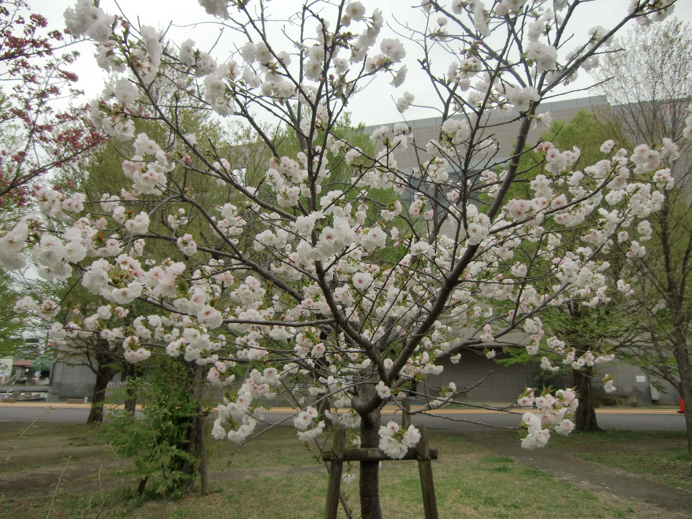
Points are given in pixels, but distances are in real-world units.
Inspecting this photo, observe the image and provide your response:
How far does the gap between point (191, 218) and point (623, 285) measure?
6.04m

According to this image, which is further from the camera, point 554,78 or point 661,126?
point 661,126

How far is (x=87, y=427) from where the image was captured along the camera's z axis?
43.7 feet

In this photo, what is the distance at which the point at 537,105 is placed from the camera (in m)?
2.32

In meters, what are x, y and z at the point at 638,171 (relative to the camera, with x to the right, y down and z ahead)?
(2.13, -0.64, 3.05)

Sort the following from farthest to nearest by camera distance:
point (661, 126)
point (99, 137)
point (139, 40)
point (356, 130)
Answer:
1. point (356, 130)
2. point (661, 126)
3. point (99, 137)
4. point (139, 40)

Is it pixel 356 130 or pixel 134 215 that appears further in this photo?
pixel 356 130

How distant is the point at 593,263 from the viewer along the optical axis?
4.05 meters

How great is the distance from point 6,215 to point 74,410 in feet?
45.5

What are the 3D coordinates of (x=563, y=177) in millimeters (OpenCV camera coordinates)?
(1524, -574, 2943)

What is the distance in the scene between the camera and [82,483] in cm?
675

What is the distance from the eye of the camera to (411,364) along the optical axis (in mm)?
3393

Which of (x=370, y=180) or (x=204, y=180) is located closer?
(x=370, y=180)

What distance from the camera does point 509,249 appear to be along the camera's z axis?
4266 millimetres

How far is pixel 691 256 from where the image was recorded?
791 centimetres

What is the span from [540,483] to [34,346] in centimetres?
1183

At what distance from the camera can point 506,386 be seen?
2100 cm

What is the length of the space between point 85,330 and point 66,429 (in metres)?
12.0

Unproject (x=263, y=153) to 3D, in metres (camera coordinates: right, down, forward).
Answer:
(-1.74, -2.23, 8.84)

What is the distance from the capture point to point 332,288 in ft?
12.4

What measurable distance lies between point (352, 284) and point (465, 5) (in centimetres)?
231

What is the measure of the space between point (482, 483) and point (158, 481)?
16.5 ft

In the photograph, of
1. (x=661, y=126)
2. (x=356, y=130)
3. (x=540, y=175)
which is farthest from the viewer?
(x=356, y=130)
